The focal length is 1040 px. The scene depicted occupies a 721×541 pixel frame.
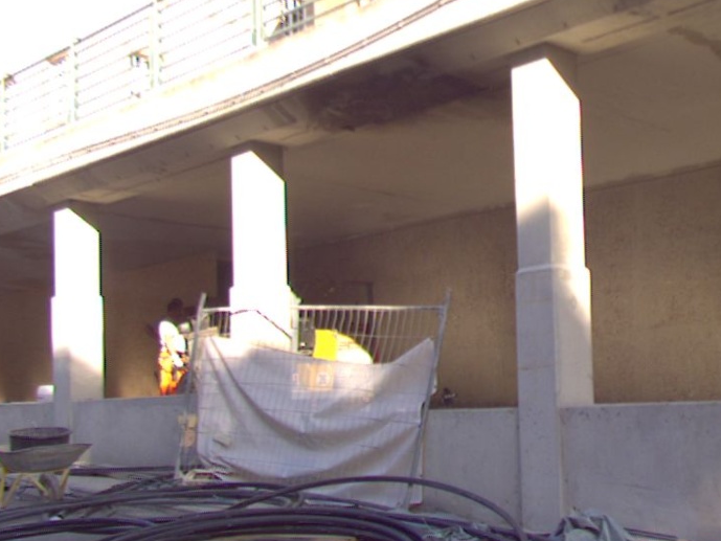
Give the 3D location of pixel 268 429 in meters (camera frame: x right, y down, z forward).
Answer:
(-0.88, 1.55, 10.78)

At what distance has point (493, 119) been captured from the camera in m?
10.8

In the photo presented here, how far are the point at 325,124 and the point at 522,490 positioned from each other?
14.0 feet

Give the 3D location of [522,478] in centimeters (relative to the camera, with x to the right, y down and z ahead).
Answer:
(125, 157, 799)

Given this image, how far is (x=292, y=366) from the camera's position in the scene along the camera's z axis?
35.2 feet

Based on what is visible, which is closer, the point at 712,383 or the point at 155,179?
the point at 712,383

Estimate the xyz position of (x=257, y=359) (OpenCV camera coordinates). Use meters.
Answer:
(-0.99, 0.88, 10.99)

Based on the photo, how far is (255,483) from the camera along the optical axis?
1076cm

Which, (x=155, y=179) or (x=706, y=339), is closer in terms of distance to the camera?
(x=706, y=339)

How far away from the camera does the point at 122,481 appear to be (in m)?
12.1

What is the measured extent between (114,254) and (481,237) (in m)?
7.29

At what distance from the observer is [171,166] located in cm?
1246

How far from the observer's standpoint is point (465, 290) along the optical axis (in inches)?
613

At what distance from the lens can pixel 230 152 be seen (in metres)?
11.8

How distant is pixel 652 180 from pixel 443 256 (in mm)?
4011

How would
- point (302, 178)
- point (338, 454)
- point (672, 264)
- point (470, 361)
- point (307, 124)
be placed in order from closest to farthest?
1. point (338, 454)
2. point (307, 124)
3. point (672, 264)
4. point (302, 178)
5. point (470, 361)

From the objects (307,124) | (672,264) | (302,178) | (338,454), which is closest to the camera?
(338,454)

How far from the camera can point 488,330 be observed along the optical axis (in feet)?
49.6

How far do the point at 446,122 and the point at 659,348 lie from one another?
4.13m

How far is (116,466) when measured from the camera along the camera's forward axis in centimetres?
1317

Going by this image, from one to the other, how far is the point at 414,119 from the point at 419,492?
3876 mm

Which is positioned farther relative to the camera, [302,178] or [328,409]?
[302,178]

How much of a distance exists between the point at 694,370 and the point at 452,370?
4.31 m
